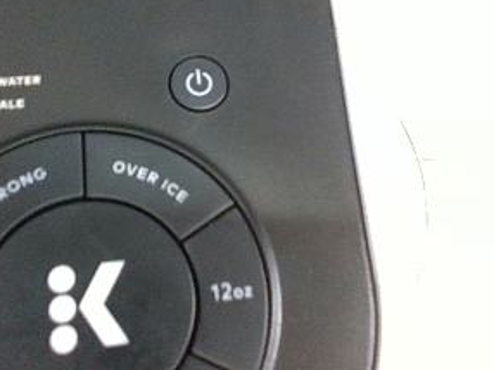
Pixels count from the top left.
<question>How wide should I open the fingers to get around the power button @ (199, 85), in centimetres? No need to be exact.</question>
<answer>1 centimetre or so.</answer>
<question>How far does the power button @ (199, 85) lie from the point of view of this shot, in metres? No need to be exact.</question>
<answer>Its depth is about 0.11 metres.</answer>
